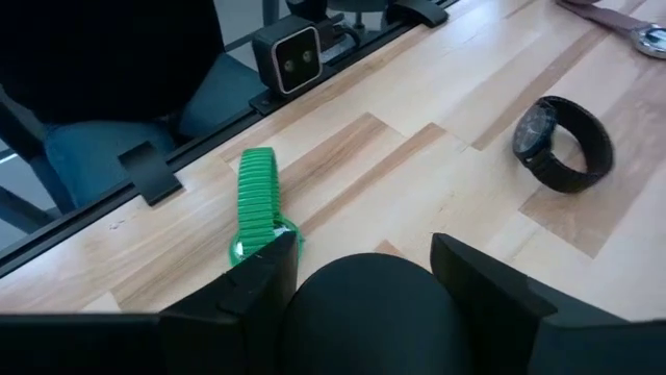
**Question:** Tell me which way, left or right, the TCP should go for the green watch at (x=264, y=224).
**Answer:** left

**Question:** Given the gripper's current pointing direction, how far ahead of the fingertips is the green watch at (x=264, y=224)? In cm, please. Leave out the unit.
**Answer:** 6.6

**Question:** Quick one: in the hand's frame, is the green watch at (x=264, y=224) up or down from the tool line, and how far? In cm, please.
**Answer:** down: 2.5

